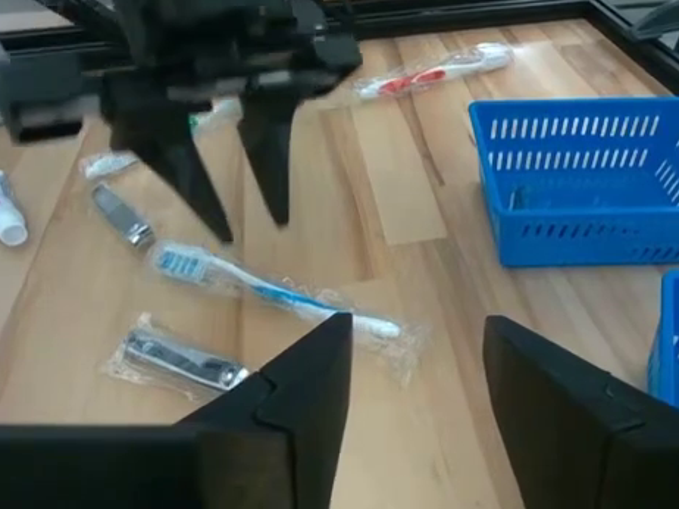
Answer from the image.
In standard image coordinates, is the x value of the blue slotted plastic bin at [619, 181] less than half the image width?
no
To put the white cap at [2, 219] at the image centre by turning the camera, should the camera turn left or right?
left
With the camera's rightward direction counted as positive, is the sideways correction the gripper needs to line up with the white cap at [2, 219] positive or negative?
negative
